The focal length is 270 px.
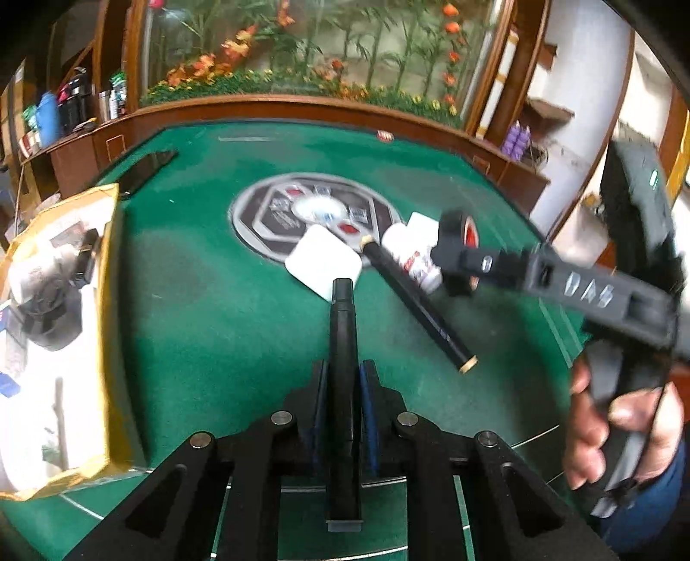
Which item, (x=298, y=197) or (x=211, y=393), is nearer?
(x=211, y=393)

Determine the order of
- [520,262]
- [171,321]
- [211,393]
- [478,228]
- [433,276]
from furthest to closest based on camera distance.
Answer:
[478,228]
[433,276]
[171,321]
[211,393]
[520,262]

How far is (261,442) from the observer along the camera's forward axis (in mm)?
66

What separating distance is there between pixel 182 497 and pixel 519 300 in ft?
1.06

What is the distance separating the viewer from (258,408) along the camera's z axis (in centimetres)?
14.1

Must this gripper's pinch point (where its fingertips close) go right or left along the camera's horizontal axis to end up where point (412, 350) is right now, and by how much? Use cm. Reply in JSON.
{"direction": "right", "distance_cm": 5.3}

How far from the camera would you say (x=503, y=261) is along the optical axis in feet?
0.35

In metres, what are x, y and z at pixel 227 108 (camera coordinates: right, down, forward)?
(-0.519, -0.866, 0.901)

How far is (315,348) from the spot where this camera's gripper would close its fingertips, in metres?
0.05

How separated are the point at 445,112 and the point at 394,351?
1.44 meters

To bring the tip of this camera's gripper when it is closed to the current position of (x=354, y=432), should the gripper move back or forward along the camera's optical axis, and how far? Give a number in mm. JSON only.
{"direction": "back", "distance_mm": 29}

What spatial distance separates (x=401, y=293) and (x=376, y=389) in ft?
0.42

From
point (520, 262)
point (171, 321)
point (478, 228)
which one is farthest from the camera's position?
point (478, 228)

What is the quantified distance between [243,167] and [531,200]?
1.67 metres

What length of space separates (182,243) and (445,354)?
0.25m

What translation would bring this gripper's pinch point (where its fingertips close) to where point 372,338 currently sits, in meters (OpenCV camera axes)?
(0.023, -0.005, 0.057)

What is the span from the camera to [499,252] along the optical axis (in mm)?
113

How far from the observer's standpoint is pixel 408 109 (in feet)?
3.47

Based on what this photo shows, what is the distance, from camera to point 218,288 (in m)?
0.19

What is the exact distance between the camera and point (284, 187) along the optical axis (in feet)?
1.00

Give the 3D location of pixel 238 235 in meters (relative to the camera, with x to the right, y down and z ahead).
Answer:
(-0.097, -0.059, 0.234)

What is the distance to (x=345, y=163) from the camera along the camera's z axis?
39.4 centimetres

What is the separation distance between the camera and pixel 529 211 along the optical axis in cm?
132.1

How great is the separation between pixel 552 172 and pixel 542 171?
6.8 cm

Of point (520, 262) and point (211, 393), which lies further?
point (211, 393)

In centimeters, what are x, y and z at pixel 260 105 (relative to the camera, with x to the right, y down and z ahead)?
(-36.3, -86.7, 92.0)

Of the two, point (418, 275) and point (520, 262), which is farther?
point (418, 275)
